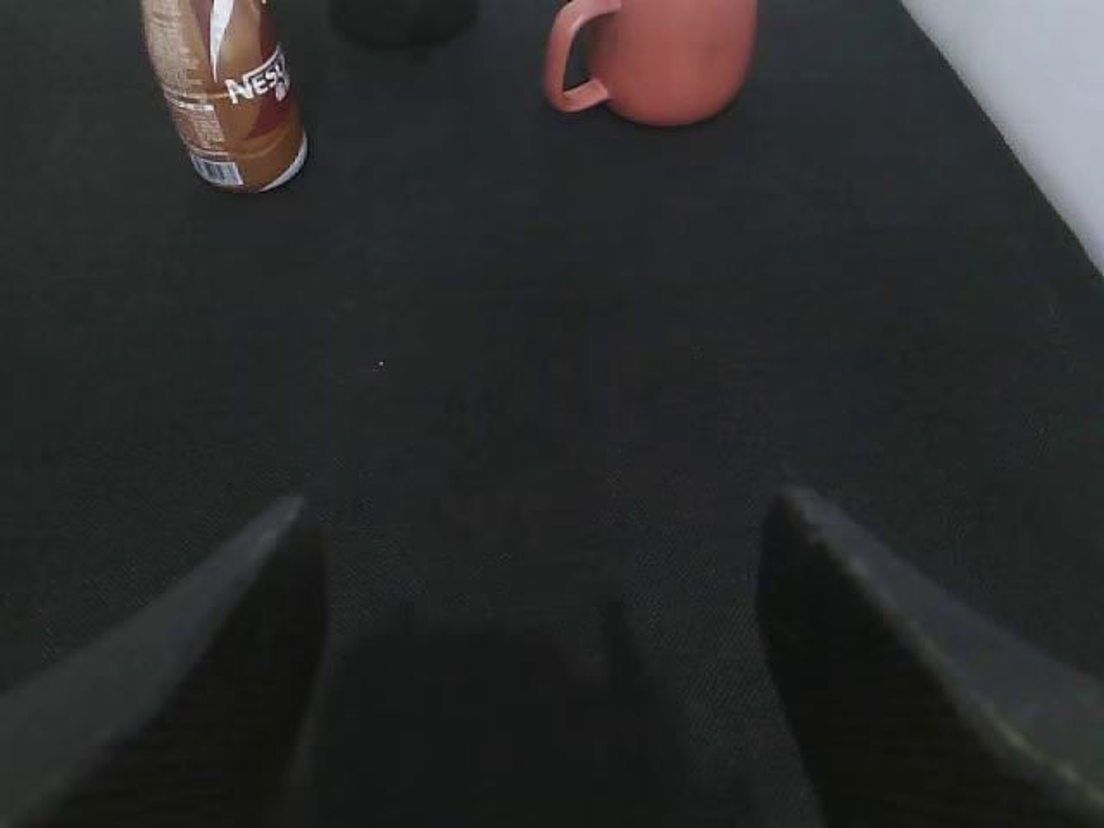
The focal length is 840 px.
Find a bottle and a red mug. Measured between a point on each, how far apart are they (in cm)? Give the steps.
Bottle: pixel (216, 52), depth ≈ 31.5 cm
Red mug: pixel (668, 61), depth ≈ 37.3 cm
Offset in the image plane ≈ 17.5 cm
Depth offset = 37.3 − 31.5 = 5.8 cm
Distance = √(offset in the image plane² + depth offset²) = √(17.5² + 5.8²) = 18.4 cm
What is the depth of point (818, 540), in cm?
10.1
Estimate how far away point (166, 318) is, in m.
0.323
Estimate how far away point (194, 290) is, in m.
0.332
